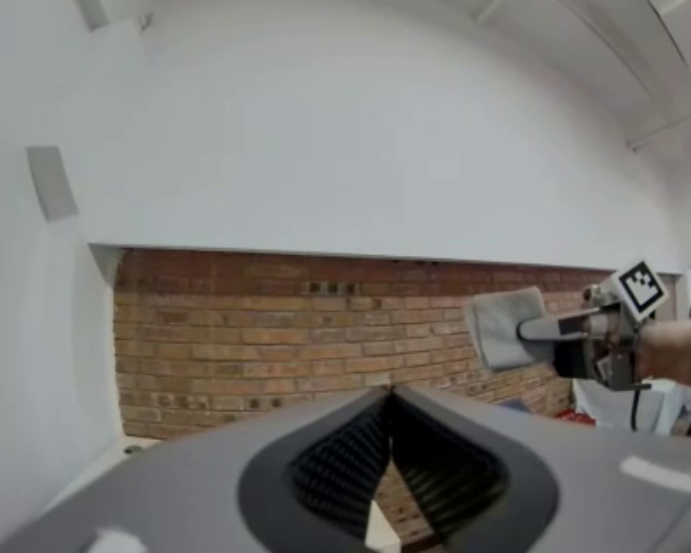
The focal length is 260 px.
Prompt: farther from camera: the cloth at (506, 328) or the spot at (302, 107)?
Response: spot at (302, 107)

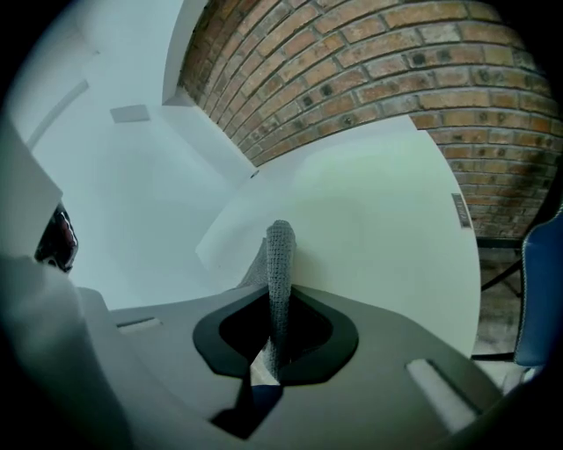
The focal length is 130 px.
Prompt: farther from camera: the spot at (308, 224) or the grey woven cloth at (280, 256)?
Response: spot at (308, 224)

